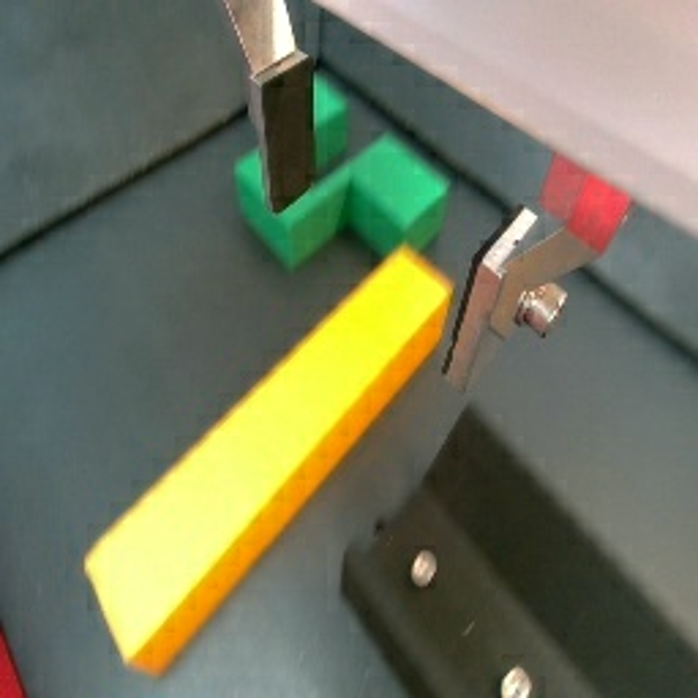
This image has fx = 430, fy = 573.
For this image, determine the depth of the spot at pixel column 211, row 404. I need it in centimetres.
24.5
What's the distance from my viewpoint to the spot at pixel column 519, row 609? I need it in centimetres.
19.3
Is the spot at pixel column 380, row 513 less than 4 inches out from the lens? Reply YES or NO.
NO.
